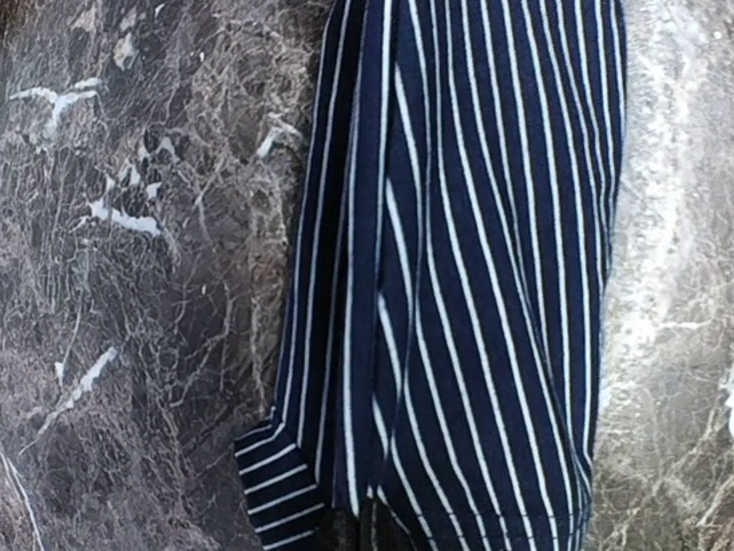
farther from lens, pixel (495, 276) or pixel (241, 242):
Pixel (241, 242).
pixel (173, 100) depth value:
15.2 cm.
nearer to lens (pixel (685, 367) / pixel (92, 138)):
Pixel (685, 367).
pixel (66, 412) depth estimate:
17.7 cm.
camera depth of pixel (302, 158):
14.4 cm.
true distance pixel (302, 158) to pixel (66, 412):
16.2 cm.
